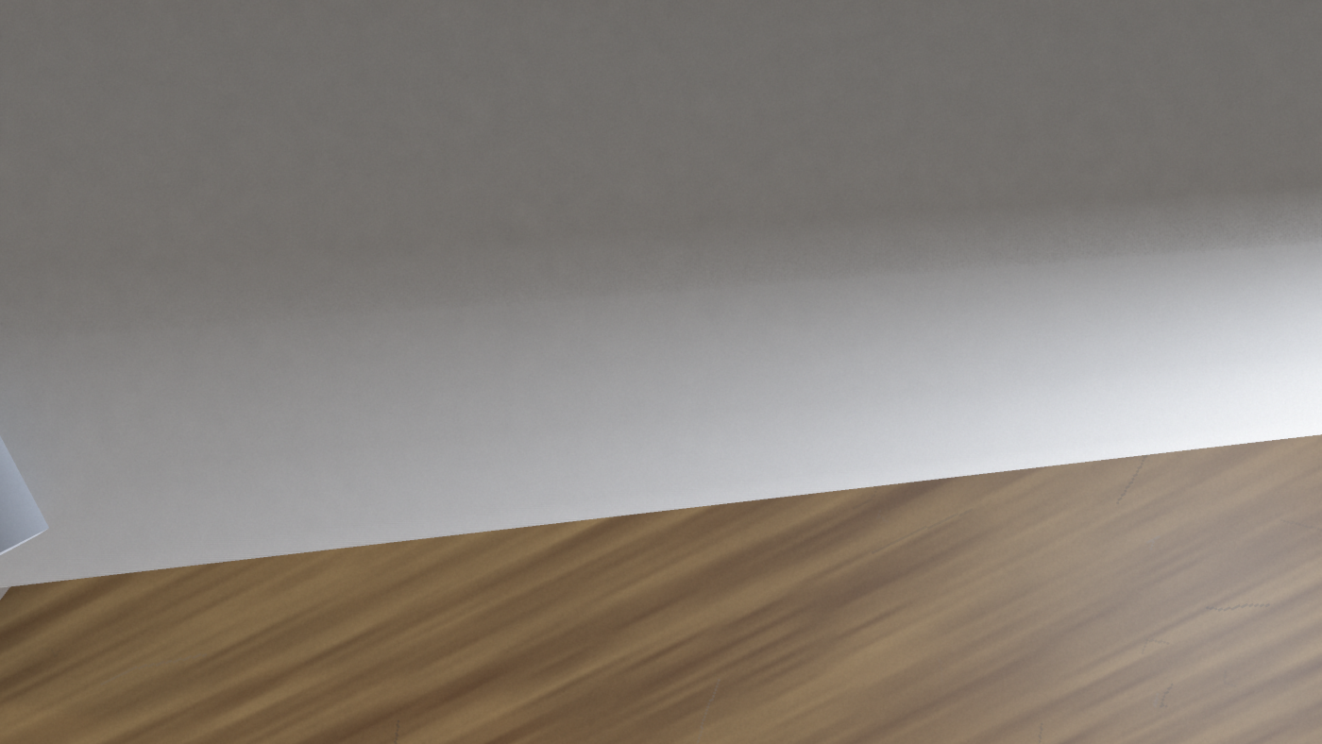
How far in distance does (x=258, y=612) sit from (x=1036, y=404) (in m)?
0.57

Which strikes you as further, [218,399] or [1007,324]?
[1007,324]

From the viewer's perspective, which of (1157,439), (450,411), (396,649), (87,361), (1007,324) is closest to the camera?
(87,361)

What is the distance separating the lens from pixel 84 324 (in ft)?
1.27

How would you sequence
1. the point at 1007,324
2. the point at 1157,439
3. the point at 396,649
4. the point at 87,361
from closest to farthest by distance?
the point at 87,361, the point at 1007,324, the point at 1157,439, the point at 396,649

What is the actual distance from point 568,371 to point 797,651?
607 mm

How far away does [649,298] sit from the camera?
0.43m

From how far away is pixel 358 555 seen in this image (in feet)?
3.37

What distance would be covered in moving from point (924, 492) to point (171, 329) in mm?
642

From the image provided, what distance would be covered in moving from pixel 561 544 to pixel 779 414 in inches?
22.97

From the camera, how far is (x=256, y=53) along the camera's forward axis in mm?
406

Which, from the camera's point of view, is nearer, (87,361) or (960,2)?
(87,361)

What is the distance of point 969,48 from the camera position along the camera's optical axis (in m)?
0.46

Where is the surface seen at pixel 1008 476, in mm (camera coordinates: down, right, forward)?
(23, 76, 1024)

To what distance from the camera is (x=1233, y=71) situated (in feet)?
1.58

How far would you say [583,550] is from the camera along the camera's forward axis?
3.367 ft

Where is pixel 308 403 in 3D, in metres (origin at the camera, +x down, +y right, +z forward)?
(0.003, -0.030, 0.404)

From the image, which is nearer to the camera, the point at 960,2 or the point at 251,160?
the point at 251,160

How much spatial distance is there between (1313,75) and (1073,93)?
0.04 metres

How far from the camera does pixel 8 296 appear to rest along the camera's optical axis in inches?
15.00

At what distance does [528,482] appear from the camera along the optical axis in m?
0.43

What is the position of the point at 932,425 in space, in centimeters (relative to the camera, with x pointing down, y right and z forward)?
(0.5, 2.7, 46.3)

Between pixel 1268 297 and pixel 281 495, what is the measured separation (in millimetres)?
122
